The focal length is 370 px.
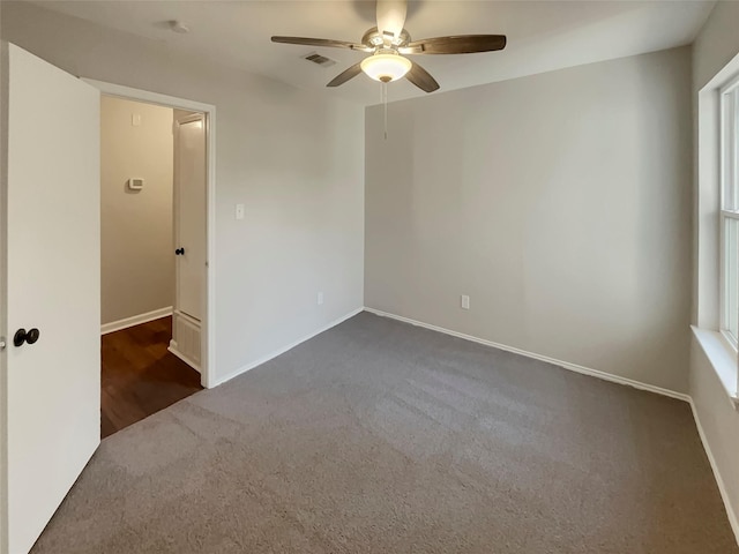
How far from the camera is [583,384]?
2.90m

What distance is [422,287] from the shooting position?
161 inches

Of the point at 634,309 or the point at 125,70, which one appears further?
the point at 634,309

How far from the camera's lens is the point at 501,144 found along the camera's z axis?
11.0 feet

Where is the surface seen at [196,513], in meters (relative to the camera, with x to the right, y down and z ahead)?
(-0.79, 1.08, 1.71)

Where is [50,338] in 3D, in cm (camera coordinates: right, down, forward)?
(-140, 27, 164)

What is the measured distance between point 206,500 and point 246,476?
213 mm

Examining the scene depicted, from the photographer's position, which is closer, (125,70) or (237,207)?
(125,70)

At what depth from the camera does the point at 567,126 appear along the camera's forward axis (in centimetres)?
298

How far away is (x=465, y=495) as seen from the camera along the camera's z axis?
1.82 metres

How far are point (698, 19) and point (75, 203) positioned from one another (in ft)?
11.3

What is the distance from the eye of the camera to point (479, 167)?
11.5ft

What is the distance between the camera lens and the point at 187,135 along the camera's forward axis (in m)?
3.12

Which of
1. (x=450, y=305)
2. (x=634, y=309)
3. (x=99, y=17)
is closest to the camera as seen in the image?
(x=99, y=17)

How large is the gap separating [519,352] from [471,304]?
2.05ft

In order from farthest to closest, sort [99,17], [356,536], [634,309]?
1. [634,309]
2. [99,17]
3. [356,536]

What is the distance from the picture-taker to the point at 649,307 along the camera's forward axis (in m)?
2.77

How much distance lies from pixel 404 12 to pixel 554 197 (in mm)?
1963

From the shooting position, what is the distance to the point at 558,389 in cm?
284

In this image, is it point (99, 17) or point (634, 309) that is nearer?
point (99, 17)

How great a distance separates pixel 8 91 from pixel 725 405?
3.32 meters

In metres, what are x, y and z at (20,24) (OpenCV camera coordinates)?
(-1.72, -1.24, 1.84)

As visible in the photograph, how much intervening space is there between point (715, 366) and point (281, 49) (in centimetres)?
315
